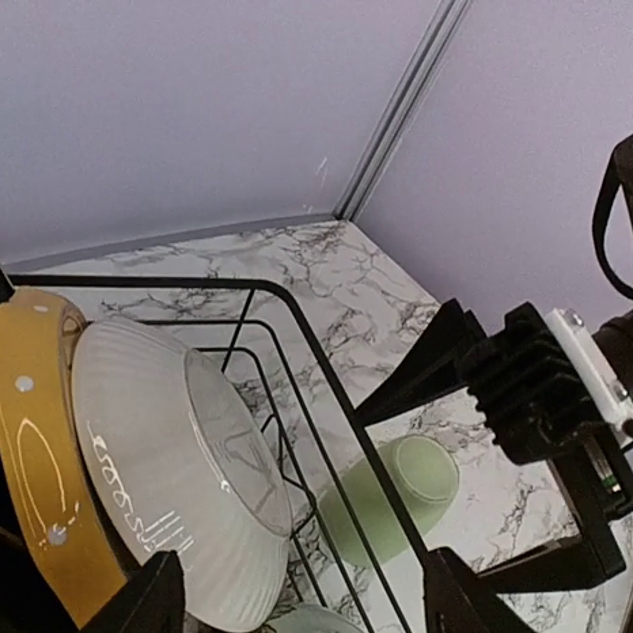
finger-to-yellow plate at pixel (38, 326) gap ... 14.1 cm
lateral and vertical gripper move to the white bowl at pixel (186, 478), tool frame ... 4.9 cm to the left, 4.5 cm down
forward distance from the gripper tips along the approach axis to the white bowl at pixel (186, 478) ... 8.2 cm
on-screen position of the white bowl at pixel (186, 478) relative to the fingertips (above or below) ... above
